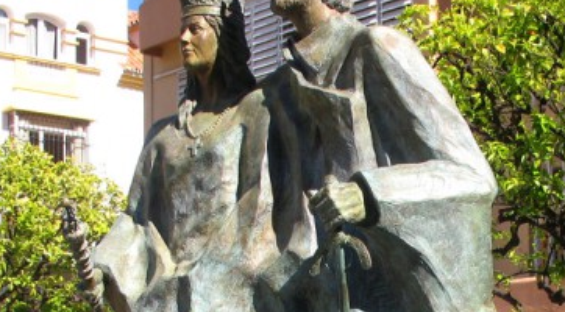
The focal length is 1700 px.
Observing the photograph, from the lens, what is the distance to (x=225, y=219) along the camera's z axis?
6227 millimetres

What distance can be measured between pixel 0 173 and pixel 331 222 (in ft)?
80.9

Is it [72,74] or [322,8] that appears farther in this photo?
[72,74]

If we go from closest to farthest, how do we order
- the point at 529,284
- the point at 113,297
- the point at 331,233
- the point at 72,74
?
the point at 331,233 < the point at 113,297 < the point at 529,284 < the point at 72,74

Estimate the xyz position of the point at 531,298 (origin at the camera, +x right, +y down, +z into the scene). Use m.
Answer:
(3.74, 2.15, 25.79)

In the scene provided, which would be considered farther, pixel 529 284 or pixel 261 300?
pixel 529 284

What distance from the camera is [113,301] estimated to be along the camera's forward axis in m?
6.52

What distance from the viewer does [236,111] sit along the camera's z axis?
6419 millimetres

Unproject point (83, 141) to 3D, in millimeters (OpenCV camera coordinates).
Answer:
(-5018, -375, 42676)

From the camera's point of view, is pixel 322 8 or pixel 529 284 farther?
pixel 529 284

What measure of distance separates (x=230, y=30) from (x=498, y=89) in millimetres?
12275

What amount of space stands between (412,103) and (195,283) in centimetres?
104

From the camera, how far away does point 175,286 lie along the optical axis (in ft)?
20.2

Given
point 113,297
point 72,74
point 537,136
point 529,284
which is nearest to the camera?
point 113,297

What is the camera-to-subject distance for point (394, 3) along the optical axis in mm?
27251

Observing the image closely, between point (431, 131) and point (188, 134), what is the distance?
3.75 ft

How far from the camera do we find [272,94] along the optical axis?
20.8 ft

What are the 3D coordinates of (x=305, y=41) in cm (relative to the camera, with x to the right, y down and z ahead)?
(8, -41, 612)

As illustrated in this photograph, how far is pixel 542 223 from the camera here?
19.2m

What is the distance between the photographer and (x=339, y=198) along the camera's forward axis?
544 cm

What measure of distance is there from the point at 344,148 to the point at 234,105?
696 mm

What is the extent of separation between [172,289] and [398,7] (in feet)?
69.6

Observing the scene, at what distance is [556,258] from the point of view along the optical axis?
2045cm
